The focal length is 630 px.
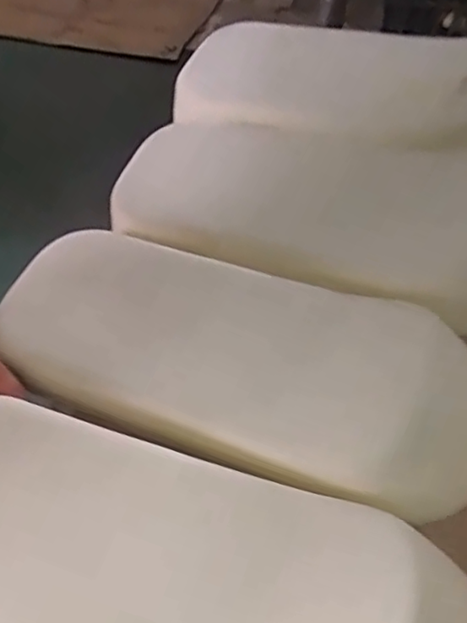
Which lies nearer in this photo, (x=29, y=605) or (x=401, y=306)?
(x=29, y=605)

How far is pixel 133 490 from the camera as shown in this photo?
430mm

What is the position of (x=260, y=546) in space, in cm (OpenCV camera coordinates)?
(1.8, 15.6, 40.0)

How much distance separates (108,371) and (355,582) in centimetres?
25.1

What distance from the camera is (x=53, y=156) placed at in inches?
49.29

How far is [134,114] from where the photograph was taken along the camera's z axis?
1280 mm

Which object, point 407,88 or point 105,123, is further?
point 105,123

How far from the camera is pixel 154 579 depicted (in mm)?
397

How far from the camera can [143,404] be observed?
0.48 meters

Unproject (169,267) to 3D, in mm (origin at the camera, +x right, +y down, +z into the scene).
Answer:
(-56, -37, 556)

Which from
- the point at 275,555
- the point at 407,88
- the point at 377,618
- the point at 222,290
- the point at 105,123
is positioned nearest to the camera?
the point at 377,618

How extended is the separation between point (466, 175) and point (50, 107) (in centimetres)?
97.1

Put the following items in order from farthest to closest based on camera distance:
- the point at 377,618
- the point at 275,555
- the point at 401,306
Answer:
the point at 401,306 → the point at 275,555 → the point at 377,618

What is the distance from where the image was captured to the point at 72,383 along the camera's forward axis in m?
0.50

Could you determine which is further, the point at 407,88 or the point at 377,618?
the point at 407,88

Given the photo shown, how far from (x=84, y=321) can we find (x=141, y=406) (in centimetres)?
9.9

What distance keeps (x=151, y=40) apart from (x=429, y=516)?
1.19 m

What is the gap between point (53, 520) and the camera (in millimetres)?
417

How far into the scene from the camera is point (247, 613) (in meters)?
0.38

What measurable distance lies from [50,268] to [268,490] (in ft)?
0.93

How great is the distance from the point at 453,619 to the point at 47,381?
34.3cm

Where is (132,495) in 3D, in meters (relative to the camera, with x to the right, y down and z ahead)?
(-0.071, 0.128, 0.428)

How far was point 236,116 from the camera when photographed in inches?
28.18
